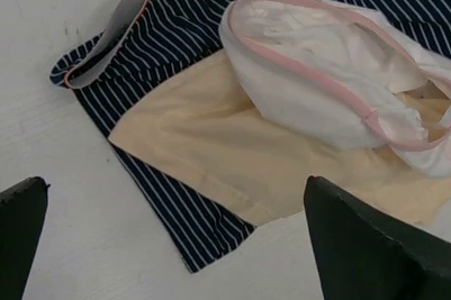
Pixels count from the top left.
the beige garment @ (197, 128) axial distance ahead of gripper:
125 millimeters.
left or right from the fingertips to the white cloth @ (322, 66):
Right.
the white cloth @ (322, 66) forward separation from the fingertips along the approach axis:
127 millimeters.
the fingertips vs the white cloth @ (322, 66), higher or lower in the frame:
Lower.
